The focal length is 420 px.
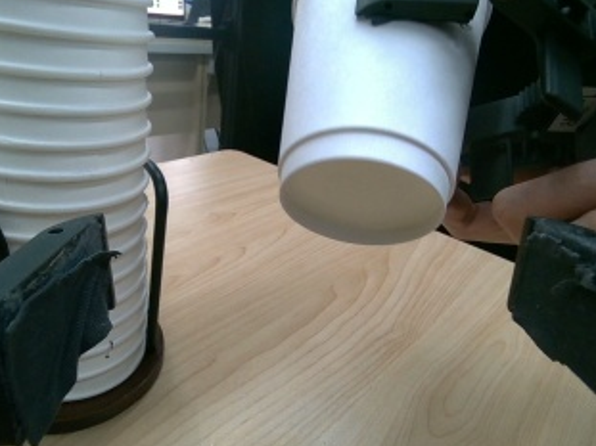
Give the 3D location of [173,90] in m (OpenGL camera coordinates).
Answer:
(-0.571, 0.606, -1.867)

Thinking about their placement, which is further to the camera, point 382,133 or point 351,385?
point 351,385

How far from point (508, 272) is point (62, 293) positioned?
45.5cm

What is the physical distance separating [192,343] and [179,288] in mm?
68

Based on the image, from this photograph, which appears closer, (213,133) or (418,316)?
(418,316)

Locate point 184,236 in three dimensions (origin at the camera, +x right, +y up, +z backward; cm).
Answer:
(-11.5, -1.4, -41.6)

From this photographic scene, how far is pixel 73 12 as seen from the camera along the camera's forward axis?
145 millimetres

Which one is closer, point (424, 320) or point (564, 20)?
point (564, 20)

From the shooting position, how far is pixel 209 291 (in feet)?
1.117

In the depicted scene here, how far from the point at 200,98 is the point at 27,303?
2071 mm

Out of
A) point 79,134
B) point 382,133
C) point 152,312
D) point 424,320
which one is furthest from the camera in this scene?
point 424,320

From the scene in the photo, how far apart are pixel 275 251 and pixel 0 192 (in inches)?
10.86

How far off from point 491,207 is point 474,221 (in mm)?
18

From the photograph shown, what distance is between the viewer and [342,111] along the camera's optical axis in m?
0.135

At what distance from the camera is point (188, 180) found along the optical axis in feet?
1.804

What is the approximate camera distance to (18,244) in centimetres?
16.9

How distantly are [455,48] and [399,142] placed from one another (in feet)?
0.143

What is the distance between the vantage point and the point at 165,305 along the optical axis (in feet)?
1.041

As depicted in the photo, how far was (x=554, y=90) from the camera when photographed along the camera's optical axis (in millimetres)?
131

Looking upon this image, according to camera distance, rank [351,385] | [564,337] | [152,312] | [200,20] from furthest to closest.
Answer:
1. [200,20]
2. [351,385]
3. [152,312]
4. [564,337]

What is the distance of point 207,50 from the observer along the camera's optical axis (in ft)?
6.105

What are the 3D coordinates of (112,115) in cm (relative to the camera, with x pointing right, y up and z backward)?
(-7.8, 4.5, -16.9)

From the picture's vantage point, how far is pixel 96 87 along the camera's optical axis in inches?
6.30
